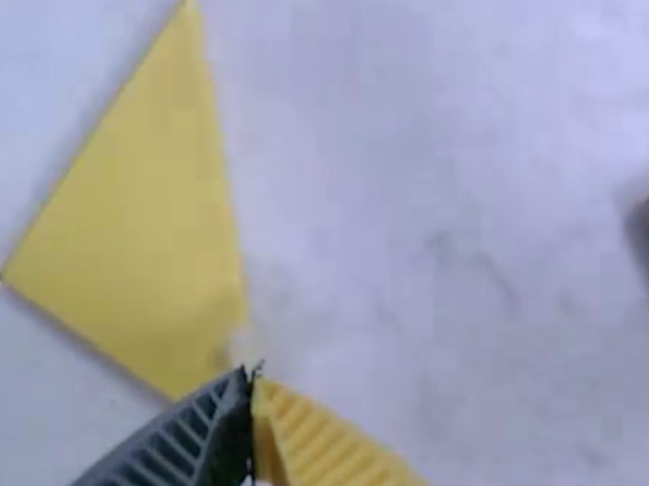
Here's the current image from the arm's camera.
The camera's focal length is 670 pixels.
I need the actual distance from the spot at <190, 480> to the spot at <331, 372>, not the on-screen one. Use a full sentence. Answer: The straight-line distance between the spot at <190, 480> and the spot at <331, 372> is 5.5 centimetres.
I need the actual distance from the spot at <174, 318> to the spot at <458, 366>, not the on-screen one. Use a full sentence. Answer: The straight-line distance between the spot at <174, 318> and the spot at <458, 366> is 6.3 centimetres.
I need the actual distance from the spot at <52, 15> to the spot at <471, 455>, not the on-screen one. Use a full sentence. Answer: The straight-line distance between the spot at <52, 15> and the spot at <471, 455> is 13.0 centimetres.
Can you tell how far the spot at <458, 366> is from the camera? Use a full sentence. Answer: The depth at the spot at <458, 366> is 14.9 centimetres.
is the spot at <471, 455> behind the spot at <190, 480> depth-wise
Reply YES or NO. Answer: YES
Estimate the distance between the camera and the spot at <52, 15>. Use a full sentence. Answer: The estimated depth of the spot at <52, 15> from the camera is 13.8 centimetres.
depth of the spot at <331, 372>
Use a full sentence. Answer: Looking through the camera, the spot at <331, 372> is about 14.7 centimetres away.
